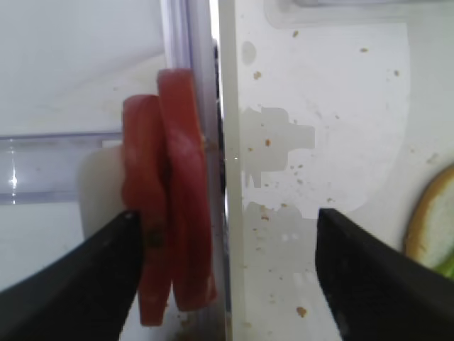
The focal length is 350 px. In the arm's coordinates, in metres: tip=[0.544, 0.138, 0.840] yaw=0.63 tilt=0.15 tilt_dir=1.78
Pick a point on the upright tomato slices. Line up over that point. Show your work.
Upright tomato slices: at (171, 192)
Going straight down, the gripper lands at: (221, 183)
Offset right in the picture: about -0.020 m
Offset up in the picture: about 0.016 m (as if seen from straight overhead; perspective puts the point's pixel below the landing spot)
Picture right, in the arm's axes = (cos(yaw), sin(yaw)) = (cos(0.63), sin(0.63)) = (0.808, 0.589)
Picture up, in the arm's axes = (-sin(yaw), cos(yaw)) = (-0.589, 0.808)
Move = offset right * picture right + offset up * picture up = -0.020 * (0.808, 0.589) + 0.016 * (-0.589, 0.808) = (-0.026, 0.001) m
New position = tip + move = (0.544, 0.138) + (-0.026, 0.001) = (0.518, 0.139) m
Distance to move = sqrt((-0.026)^2 + 0.001^2) = 0.026 m
Lined up to begin with (within 0.02 m)? 0.026 >= 0.02, so no
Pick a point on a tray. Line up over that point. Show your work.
Tray: at (319, 142)
Going straight down, the gripper lands at: (221, 183)
Offset right in the picture: about 0.049 m
Offset up in the picture: about 0.020 m
Picture right, in the arm's axes = (cos(yaw), sin(yaw)) = (cos(0.63), sin(0.63)) = (0.808, 0.589)
Picture up, in the arm's axes = (-sin(yaw), cos(yaw)) = (-0.589, 0.808)
Move = offset right * picture right + offset up * picture up = 0.049 * (0.808, 0.589) + 0.020 * (-0.589, 0.808) = (0.028, 0.045) m
New position = tip + move = (0.544, 0.138) + (0.028, 0.045) = (0.572, 0.183) m
Distance to move = sqrt(0.028^2 + 0.045^2) = 0.053 m
Lined up to begin with (within 0.02 m)? 0.053 >= 0.02, so no
